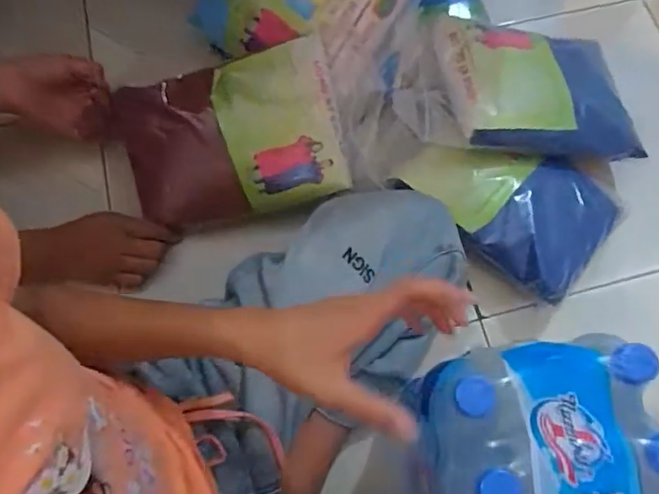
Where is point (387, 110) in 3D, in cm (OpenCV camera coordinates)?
(7.0, -16.2, 61.8)

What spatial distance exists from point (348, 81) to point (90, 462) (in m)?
0.50

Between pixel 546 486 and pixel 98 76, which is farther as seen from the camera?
pixel 98 76

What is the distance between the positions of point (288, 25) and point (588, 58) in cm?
37.6

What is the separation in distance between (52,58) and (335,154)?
343 mm

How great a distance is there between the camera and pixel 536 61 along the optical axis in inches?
23.71

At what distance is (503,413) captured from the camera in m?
0.37

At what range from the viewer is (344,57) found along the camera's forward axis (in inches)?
24.01

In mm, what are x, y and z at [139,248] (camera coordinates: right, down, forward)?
(-227, 2, 641)

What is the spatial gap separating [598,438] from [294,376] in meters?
0.22

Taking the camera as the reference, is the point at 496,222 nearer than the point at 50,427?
No

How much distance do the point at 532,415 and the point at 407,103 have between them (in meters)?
0.37

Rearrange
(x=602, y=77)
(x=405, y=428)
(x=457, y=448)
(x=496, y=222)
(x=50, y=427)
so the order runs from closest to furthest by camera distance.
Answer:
(x=50, y=427)
(x=405, y=428)
(x=457, y=448)
(x=496, y=222)
(x=602, y=77)

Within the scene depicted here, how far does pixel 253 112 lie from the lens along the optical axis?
1.911 ft

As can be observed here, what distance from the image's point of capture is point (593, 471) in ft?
1.14

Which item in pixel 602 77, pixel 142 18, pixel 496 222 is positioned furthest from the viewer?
pixel 142 18

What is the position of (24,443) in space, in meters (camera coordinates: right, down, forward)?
(-0.118, 0.076, 0.208)

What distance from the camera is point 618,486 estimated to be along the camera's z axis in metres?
0.35

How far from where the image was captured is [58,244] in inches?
24.60

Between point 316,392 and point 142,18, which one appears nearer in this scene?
point 316,392

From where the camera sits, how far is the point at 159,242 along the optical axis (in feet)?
2.11

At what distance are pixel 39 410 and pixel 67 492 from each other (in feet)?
0.12

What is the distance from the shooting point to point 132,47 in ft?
2.52
